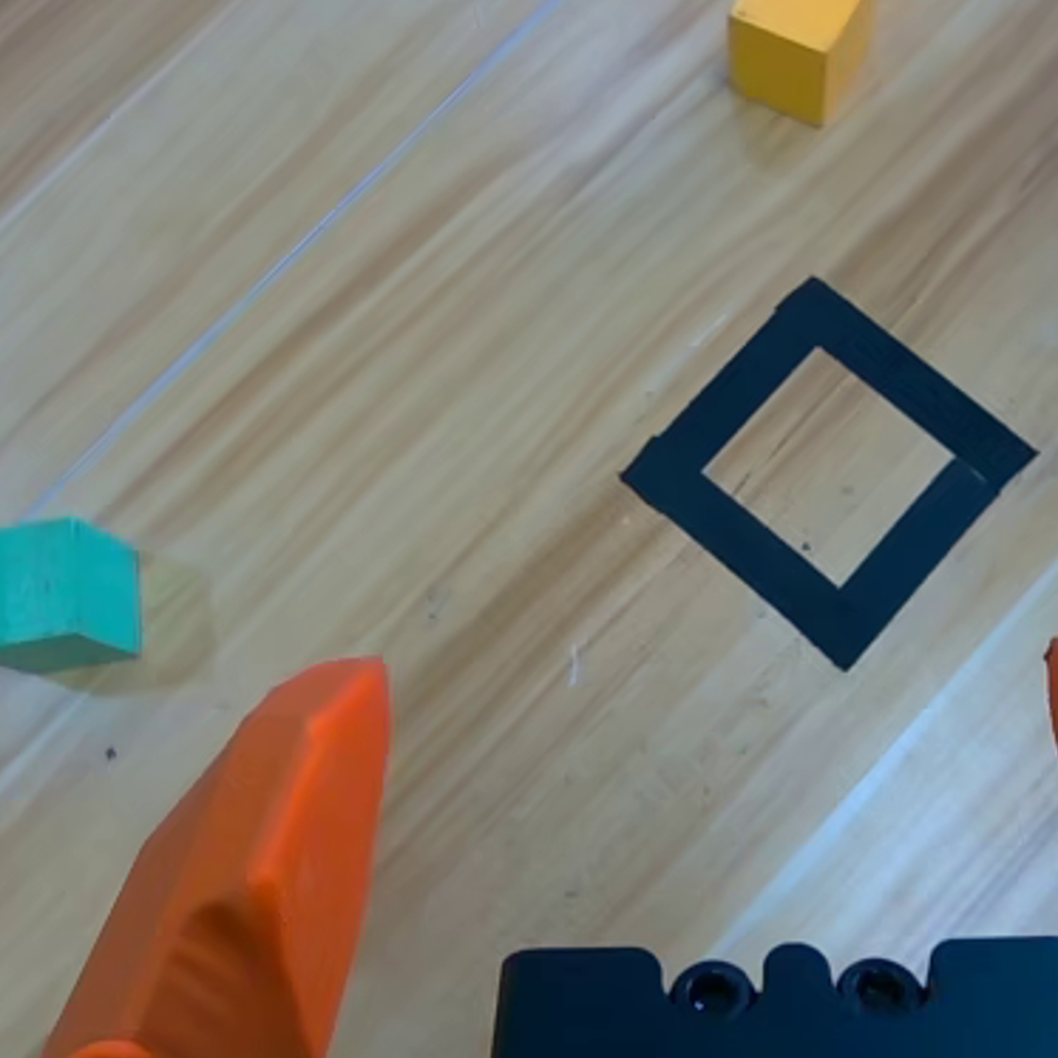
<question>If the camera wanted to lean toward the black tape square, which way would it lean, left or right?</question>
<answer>right</answer>
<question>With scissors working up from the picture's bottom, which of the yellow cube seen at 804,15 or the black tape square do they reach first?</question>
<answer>the black tape square</answer>
